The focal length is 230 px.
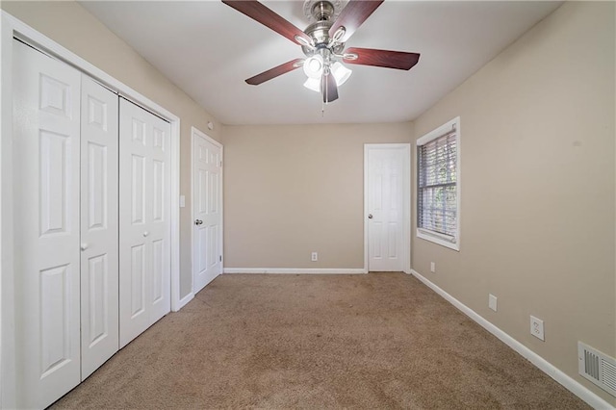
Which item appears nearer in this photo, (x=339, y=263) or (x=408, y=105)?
(x=408, y=105)

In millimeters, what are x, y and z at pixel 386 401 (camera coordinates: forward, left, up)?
(1296, -449, -1127)

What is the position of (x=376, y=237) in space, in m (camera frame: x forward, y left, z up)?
(3.57, -1.09, -0.51)

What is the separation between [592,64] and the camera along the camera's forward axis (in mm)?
1257

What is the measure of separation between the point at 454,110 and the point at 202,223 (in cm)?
328

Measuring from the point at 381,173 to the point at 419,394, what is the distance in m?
2.79

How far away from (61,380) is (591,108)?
3397 mm

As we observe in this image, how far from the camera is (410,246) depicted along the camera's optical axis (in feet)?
11.6

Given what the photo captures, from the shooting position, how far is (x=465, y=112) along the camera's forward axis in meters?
2.30

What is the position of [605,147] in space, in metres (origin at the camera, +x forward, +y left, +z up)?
(1.20, -1.58, 0.30)

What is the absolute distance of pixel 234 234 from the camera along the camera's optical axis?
3.60 metres

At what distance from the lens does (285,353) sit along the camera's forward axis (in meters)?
1.71

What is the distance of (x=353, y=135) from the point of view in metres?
3.55

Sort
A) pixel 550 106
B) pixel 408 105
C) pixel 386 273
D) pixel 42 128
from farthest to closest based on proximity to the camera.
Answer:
1. pixel 386 273
2. pixel 408 105
3. pixel 550 106
4. pixel 42 128

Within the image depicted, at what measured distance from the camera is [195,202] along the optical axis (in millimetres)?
2787

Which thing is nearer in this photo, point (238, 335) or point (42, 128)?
point (42, 128)

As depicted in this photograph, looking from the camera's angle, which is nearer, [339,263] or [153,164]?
[153,164]

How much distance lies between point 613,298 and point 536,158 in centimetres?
90

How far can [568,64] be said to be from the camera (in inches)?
54.0

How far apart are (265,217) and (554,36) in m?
3.36

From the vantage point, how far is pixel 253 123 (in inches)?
138

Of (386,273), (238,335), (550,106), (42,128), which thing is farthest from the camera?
(386,273)

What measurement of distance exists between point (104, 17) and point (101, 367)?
7.76 feet
